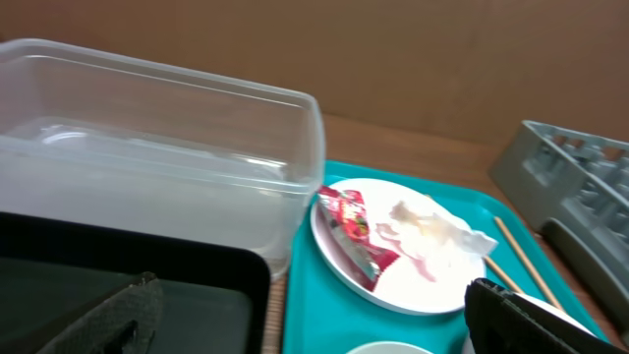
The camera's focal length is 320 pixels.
I'd like to know the vertical offset, gripper frame, from my fingers' line to the teal tray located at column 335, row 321.
(a) 15.0 centimeters down
(b) 15.0 centimeters up
-> a
Say whether the arm needs to shift left or right to align with the teal tray.
(a) right
(b) left
-> a
Is the teal tray beyond where the jaws end up after a 30 centimeters advance along their pointing direction?
(a) Yes
(b) No
-> b
